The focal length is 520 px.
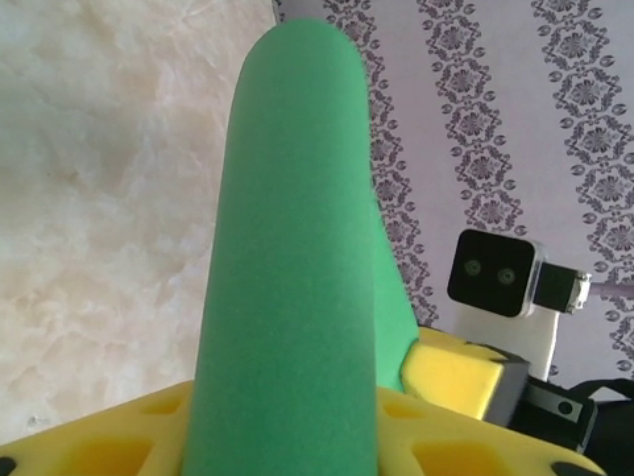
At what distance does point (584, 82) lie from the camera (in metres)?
0.639

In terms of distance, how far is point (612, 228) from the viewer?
0.642m

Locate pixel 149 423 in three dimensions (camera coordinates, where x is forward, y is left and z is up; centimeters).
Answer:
(7.3, 2.4, -2.6)

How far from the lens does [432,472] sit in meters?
0.073

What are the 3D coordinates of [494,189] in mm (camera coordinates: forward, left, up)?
(691, -231, 64)

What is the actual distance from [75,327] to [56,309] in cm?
1.8

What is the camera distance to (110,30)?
15.29 inches

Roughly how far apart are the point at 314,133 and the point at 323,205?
14 mm

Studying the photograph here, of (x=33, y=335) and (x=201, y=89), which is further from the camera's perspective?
(x=201, y=89)

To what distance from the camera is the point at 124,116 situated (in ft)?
1.273

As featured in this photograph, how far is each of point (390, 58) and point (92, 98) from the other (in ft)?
1.573

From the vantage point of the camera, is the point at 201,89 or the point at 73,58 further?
the point at 201,89

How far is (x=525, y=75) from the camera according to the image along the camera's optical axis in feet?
2.180

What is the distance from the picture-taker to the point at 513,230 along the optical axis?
2.253 ft

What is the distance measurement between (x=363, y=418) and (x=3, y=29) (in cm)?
34.4

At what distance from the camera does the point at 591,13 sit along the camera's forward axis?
63.0cm

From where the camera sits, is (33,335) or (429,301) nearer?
(33,335)

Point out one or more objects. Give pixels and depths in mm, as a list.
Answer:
- curved paper (293, 226): 74 mm
